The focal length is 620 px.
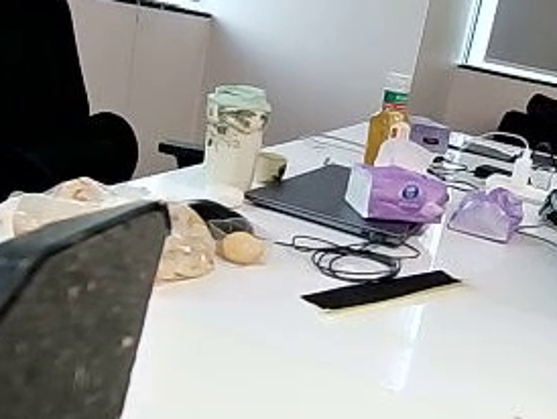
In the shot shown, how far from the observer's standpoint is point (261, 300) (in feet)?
1.80

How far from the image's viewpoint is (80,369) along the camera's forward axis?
0.08m

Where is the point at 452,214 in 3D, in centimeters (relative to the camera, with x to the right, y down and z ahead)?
(25.1, 0.8, 87.2)

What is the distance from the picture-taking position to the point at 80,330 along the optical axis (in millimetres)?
82

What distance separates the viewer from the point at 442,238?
30.37 inches

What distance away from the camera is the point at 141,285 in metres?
0.10

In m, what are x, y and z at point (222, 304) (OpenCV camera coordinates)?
(-0.044, 0.078, 0.536)

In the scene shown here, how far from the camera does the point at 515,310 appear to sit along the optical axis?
1.936 feet

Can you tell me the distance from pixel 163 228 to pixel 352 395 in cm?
35.3

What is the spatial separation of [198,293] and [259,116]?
0.32m

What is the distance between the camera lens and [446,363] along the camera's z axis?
1.574 feet

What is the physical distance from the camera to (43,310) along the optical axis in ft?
0.25

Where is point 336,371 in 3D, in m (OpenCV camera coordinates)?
(0.043, 0.117, 0.453)

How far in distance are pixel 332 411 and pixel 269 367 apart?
0.06 m

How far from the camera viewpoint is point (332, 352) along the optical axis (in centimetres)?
47.8

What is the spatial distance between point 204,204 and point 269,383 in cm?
31.2
